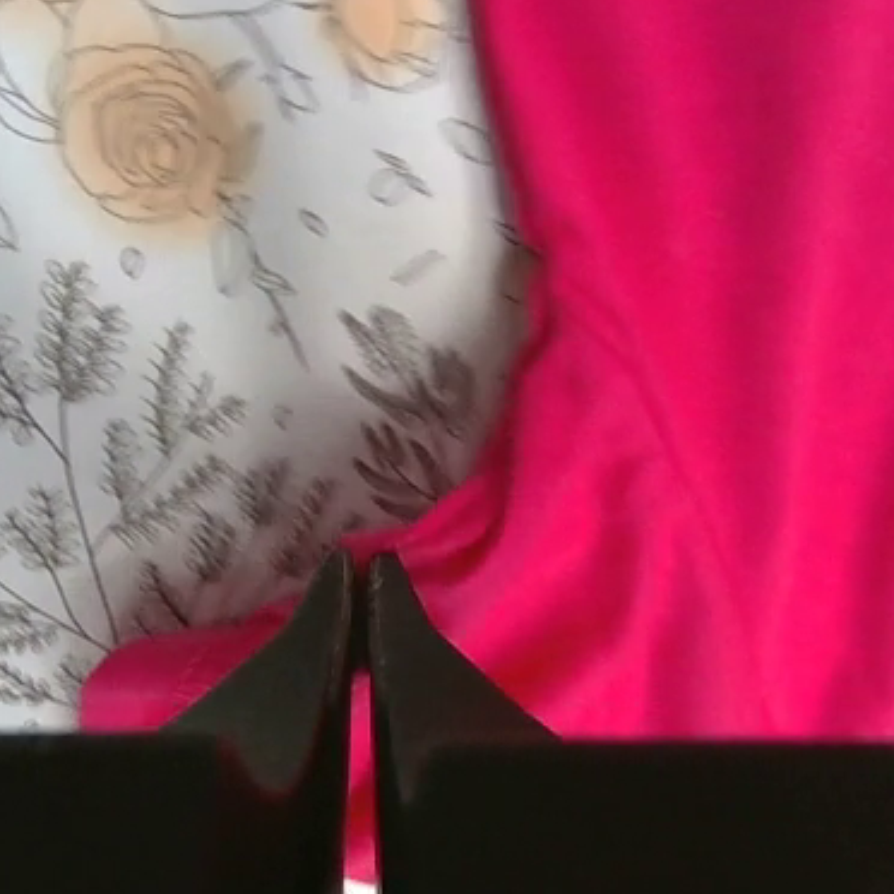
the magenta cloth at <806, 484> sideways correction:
87 millimeters to the right
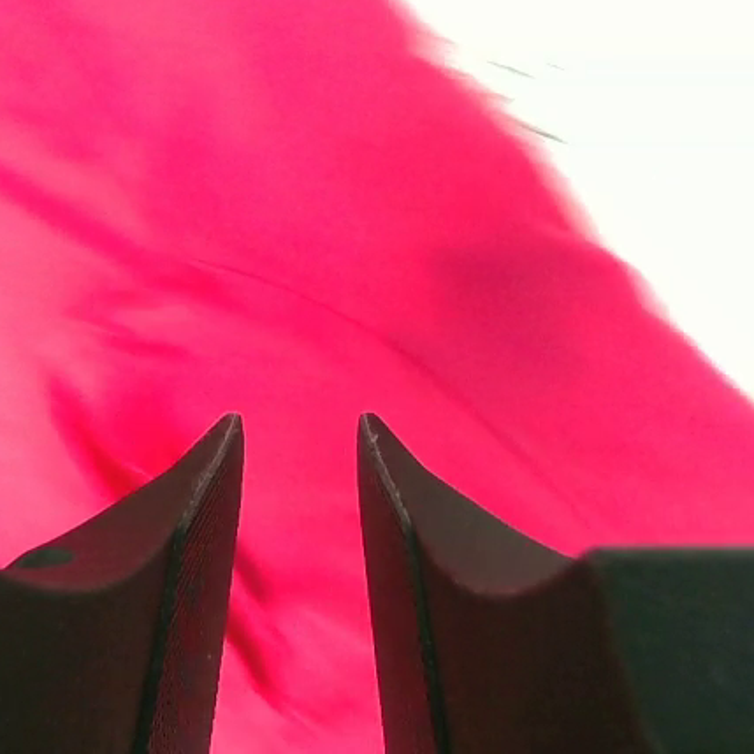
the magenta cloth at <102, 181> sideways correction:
67 millimeters to the left
